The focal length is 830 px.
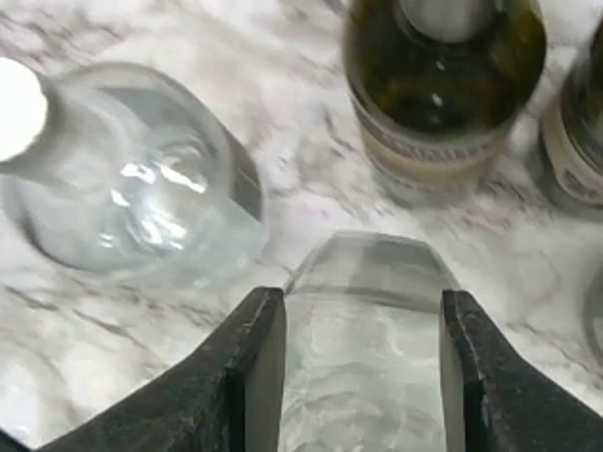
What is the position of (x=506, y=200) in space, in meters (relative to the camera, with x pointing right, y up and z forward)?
(0.116, 0.015, 0.460)

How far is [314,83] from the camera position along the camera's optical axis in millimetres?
483

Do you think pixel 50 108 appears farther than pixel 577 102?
No

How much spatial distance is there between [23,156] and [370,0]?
11.9cm

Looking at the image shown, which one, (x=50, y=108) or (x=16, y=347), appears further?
(x=16, y=347)

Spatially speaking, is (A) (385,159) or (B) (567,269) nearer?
(A) (385,159)

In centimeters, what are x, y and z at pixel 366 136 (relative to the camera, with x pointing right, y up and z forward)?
(2.7, 3.7, 33.9)

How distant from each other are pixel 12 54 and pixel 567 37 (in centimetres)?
32.5

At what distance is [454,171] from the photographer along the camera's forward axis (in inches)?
13.53

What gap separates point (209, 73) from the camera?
19.30 inches

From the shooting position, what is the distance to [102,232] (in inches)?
13.05

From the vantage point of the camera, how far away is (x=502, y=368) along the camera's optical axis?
0.101 m

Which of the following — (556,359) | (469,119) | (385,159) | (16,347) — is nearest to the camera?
(469,119)

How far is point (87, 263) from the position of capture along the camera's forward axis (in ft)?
1.131

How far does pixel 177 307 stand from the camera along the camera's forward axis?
0.478 m

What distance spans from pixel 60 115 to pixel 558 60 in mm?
308

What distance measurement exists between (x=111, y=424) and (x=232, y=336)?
1.27 inches

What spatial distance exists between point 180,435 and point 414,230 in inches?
15.30

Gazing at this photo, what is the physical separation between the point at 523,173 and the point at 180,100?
21.0 centimetres

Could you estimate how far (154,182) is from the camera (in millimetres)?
331

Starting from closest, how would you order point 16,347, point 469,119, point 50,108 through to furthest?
point 50,108
point 469,119
point 16,347

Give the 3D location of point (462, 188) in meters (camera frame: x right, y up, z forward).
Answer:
(0.080, 0.018, 0.404)

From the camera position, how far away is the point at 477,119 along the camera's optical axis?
0.919ft
